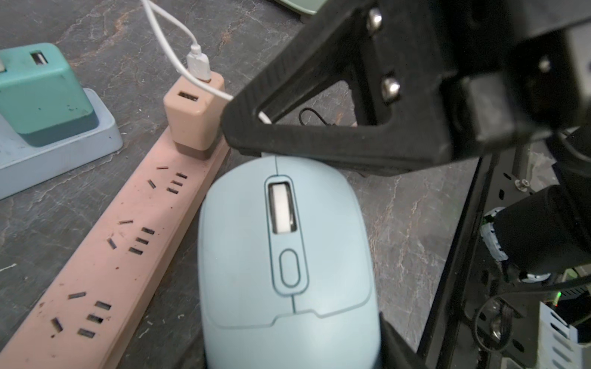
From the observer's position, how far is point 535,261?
21.6 centimetres

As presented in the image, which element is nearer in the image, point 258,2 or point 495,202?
point 495,202

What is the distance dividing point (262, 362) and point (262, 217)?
3.6 cm

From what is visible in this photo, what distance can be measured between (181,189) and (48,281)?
0.093 metres

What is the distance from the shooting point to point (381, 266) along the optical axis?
0.713 feet

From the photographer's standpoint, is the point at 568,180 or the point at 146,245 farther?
the point at 568,180

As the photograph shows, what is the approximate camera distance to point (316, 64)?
0.095m

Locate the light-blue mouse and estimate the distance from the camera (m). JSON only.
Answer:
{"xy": [285, 274], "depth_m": 0.069}

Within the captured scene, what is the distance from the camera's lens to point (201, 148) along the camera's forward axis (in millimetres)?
178

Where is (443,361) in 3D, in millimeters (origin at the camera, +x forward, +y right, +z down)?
(72, 43, 48)

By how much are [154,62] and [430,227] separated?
1.068 feet

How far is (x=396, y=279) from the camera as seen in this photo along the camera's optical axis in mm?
215

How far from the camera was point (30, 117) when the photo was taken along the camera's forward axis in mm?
149

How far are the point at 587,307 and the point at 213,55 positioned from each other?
0.465 metres

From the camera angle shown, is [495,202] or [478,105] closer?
[478,105]

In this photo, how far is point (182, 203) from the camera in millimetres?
171

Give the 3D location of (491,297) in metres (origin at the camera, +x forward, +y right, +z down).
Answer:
(0.214, 0.168, 0.091)

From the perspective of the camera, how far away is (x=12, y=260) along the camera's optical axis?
0.510ft
